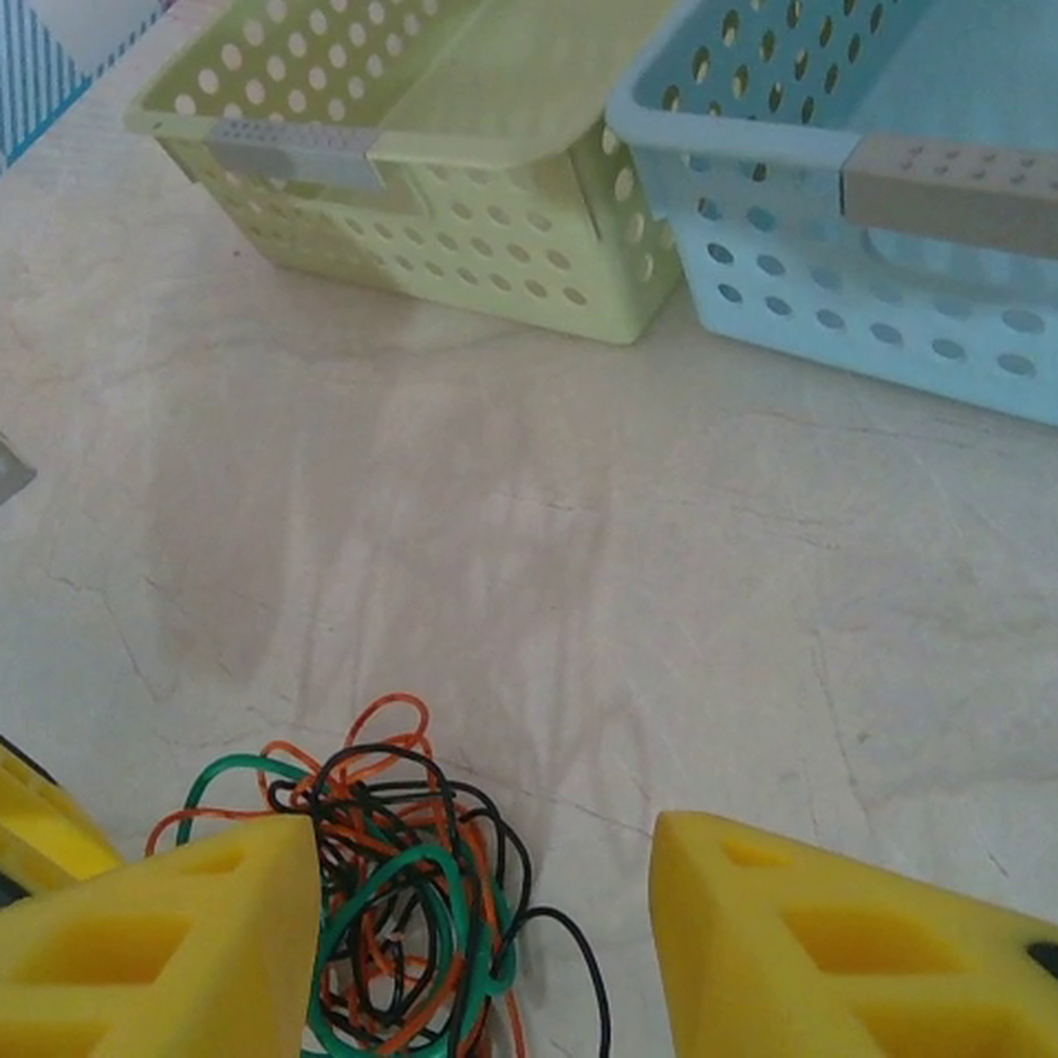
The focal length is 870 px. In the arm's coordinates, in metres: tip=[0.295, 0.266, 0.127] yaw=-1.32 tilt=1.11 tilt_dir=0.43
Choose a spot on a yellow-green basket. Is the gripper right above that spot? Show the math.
Yellow-green basket: pixel (422, 148)
Spot straight below the gripper: (674, 996)
Gap right in the image ≈ -0.022 m
Gap up in the image ≈ 0.189 m
Image right, in the arm's axes = (cos(yaw), sin(yaw)) = (cos(-1.32), sin(-1.32)) = (0.248, -0.969)
Image up, in the arm's axes = (-sin(yaw), cos(yaw)) = (0.969, 0.248)
Move = gap right · image right + gap up · image up = -0.022 · (0.248, -0.969) + 0.189 · (0.969, 0.248) = (0.178, 0.068) m
Target = tip + move = (0.295, 0.266) + (0.178, 0.068) = (0.473, 0.334) m
Distance to move = √(0.178² + 0.068²) = 0.191 m
Lined up (within 0.02 m)? 0.191 ≥ 0.02, so no
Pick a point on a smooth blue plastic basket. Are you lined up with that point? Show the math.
Smooth blue plastic basket: pixel (915, 192)
Spot straight below the gripper: (674, 996)
Gap right in the image ≈ 0.078 m
Gap up in the image ≈ 0.116 m
Image right, in the arm's axes = (cos(yaw), sin(yaw)) = (cos(-1.32), sin(-1.32)) = (0.248, -0.969)
Image up, in the arm's axes = (-sin(yaw), cos(yaw)) = (0.969, 0.248)
Move = gap right · image right + gap up · image up = 0.078 · (0.248, -0.969) + 0.116 · (0.969, 0.248) = (0.132, -0.047) m
Target = tip + move = (0.295, 0.266) + (0.132, -0.047) = (0.427, 0.219) m
Distance to move = √(0.132² + (-0.047)²) = 0.140 m
Lined up (within 0.02 m)? 0.140 ≥ 0.02, so no
